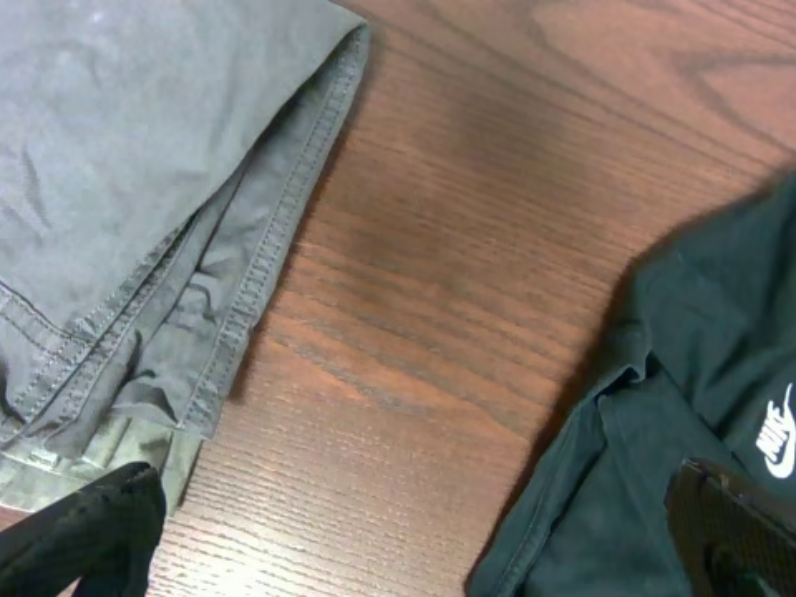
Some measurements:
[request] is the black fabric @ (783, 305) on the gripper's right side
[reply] yes
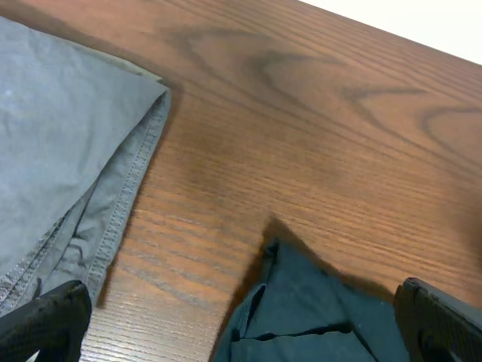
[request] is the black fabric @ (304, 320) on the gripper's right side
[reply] yes
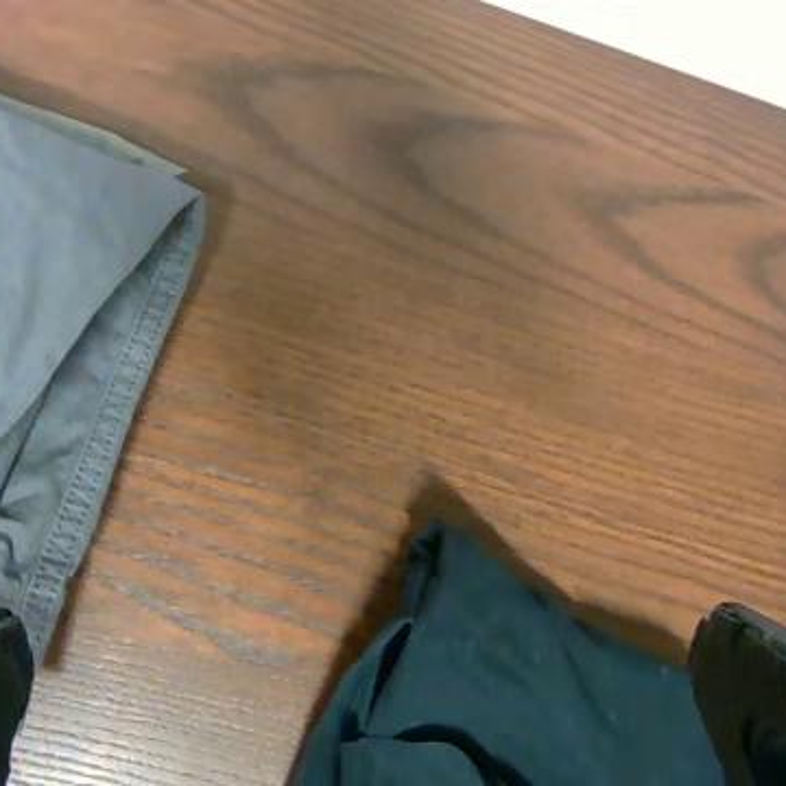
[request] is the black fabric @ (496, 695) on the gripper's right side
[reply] yes
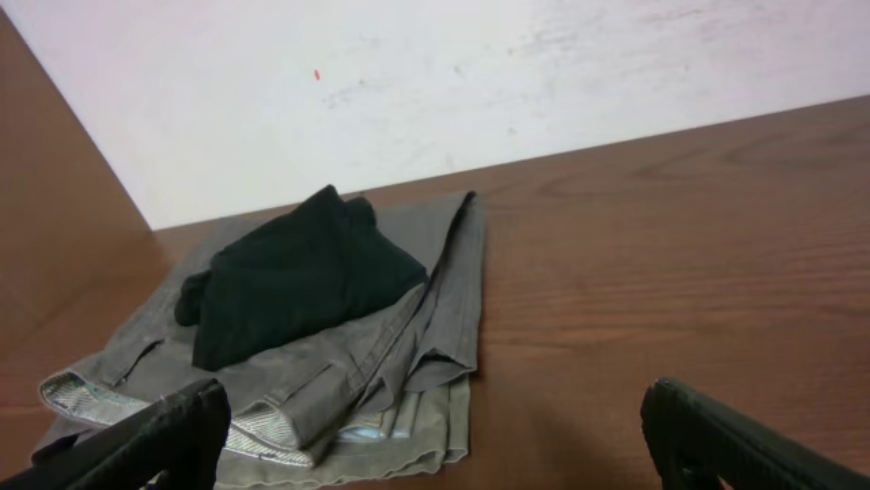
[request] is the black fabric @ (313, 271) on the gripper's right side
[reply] no
